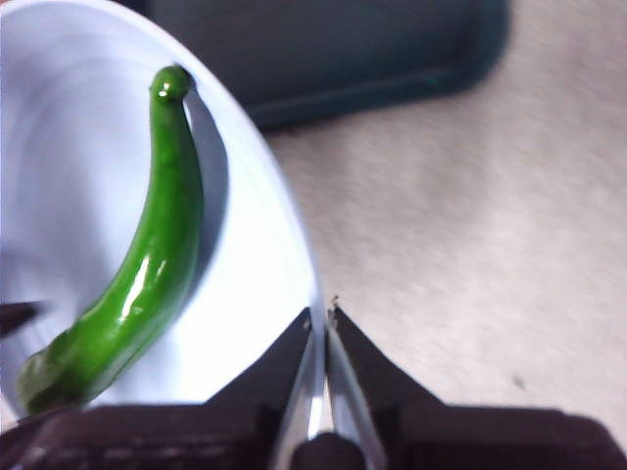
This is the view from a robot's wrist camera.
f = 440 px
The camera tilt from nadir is 29 deg.
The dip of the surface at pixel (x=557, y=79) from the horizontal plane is 0 deg.
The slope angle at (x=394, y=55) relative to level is 2 deg.
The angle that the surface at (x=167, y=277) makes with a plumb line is 38 deg.
